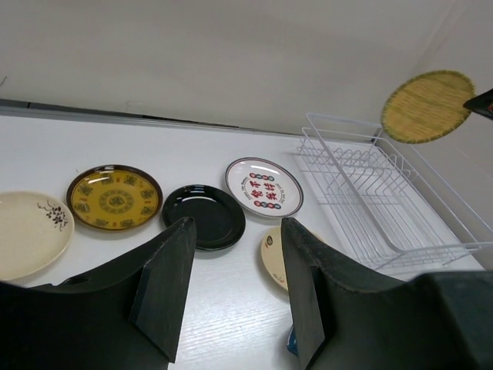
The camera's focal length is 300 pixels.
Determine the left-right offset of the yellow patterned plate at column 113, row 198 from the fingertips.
Left 22.4 cm.
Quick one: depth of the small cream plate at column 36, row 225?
About 43.3 cm.
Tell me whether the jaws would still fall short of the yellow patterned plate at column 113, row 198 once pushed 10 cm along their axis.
Yep.
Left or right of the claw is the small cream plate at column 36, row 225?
Left.
